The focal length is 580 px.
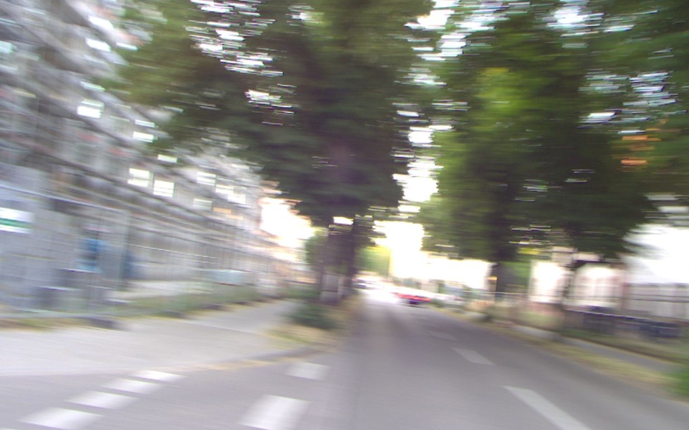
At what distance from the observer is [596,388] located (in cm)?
1133

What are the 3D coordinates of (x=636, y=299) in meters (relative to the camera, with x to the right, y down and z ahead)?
(21.76, 6.08, 42.40)

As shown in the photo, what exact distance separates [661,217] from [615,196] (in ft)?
8.18

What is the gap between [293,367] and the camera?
31.6ft

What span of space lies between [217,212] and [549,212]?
35.0m

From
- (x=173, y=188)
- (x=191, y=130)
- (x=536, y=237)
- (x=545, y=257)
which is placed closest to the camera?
(x=191, y=130)

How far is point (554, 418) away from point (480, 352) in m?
9.33

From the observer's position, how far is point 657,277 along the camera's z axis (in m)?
44.9

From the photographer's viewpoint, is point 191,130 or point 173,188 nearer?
point 191,130

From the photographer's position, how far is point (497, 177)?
3058 cm

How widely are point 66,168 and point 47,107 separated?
2.56m

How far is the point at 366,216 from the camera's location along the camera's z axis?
15.8 meters

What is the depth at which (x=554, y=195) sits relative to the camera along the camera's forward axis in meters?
20.9

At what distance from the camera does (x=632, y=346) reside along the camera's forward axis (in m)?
22.9

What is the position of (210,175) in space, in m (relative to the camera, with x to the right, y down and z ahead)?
(-11.03, -3.07, 48.27)

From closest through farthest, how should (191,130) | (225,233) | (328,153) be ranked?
(191,130) → (328,153) → (225,233)

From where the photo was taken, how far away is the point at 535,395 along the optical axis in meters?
9.41

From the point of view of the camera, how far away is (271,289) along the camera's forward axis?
2617 cm

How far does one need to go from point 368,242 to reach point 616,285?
20679 mm

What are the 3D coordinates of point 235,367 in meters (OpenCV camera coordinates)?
(-1.66, 2.23, 8.57)

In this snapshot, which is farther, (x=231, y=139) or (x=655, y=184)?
(x=655, y=184)

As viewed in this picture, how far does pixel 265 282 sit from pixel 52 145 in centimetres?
1130
